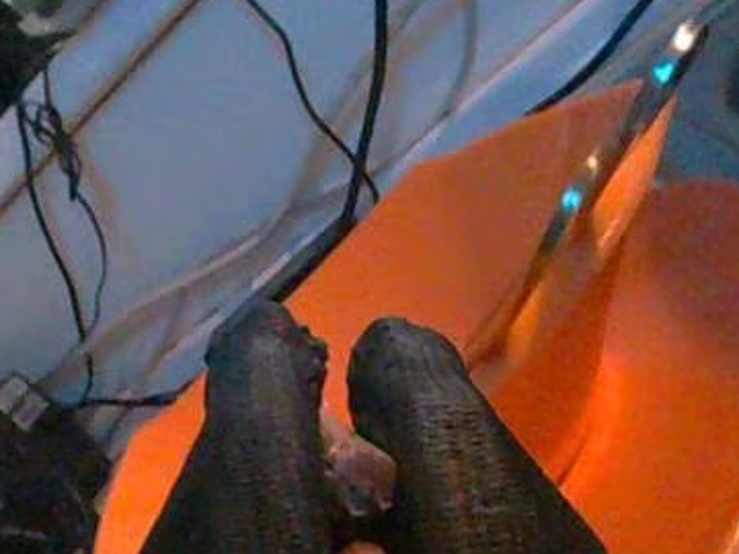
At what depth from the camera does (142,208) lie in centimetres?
55.6

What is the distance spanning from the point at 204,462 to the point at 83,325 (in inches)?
21.95

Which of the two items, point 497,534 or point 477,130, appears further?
point 477,130

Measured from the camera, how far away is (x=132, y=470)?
270 millimetres

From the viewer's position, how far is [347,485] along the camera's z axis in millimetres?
74

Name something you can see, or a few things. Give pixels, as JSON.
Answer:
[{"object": "spoon", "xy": [577, 200]}]

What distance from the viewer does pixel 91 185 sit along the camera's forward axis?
55.4cm

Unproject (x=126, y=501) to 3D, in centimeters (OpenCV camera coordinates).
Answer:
(-7.6, 7.1, 25.2)

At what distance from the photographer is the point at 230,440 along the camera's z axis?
7.2 centimetres

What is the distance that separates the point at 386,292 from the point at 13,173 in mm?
348

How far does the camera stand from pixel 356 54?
1.660 feet

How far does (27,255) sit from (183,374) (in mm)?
144

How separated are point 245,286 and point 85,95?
0.535ft

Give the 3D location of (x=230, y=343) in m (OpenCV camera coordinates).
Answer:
(-0.015, 0.007, 0.091)

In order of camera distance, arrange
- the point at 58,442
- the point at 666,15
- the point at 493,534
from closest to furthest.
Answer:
the point at 493,534
the point at 666,15
the point at 58,442

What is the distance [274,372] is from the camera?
0.270 feet

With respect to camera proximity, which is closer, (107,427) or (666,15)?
(666,15)

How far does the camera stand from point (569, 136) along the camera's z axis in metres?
0.24
